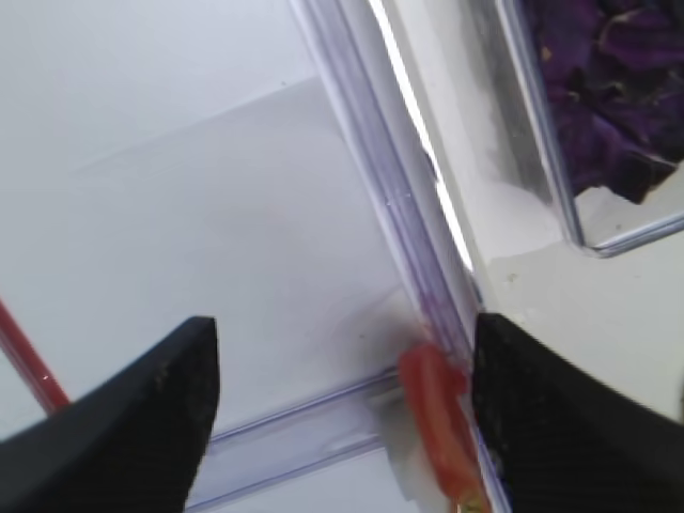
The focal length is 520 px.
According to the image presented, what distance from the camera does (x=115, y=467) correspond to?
69mm

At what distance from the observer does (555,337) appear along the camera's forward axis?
0.230 meters

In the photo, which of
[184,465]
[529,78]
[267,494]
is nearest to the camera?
[184,465]

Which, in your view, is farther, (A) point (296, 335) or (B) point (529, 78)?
(A) point (296, 335)

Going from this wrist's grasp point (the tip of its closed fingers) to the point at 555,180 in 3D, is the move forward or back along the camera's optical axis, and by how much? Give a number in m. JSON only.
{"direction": "forward", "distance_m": 0.049}

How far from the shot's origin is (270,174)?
0.202m

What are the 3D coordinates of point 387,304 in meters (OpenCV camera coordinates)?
(0.019, 0.031, 0.222)

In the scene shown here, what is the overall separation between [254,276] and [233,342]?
0.106ft

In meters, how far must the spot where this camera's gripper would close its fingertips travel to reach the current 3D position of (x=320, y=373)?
0.116

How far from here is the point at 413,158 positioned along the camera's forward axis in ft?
0.664

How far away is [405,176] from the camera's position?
20.5 centimetres

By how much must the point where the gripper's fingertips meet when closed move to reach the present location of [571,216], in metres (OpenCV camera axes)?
(0.073, -0.033, 0.049)

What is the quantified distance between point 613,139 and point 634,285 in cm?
7.6

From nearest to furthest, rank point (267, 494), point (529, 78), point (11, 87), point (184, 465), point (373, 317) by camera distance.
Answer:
point (184, 465), point (529, 78), point (11, 87), point (373, 317), point (267, 494)

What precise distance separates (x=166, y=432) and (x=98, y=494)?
0.024 meters

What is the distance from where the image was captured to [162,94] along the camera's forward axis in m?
0.190

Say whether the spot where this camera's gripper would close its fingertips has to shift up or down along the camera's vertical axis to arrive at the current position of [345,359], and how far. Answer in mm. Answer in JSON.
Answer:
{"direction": "down", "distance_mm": 28}

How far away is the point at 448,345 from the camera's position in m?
0.230

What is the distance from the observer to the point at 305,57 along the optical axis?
18.9 centimetres

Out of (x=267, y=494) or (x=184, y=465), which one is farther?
(x=267, y=494)

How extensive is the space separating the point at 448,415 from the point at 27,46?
19.3cm

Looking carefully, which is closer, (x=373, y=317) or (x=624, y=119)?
(x=624, y=119)

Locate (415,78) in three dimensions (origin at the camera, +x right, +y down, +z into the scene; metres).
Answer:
(0.026, -0.056, 0.192)

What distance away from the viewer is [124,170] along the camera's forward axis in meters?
0.198

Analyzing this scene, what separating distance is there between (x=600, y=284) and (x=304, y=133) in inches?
5.48

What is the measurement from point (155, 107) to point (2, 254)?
8.6 cm

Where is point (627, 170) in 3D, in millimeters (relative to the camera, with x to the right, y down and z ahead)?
(98, -21, 181)
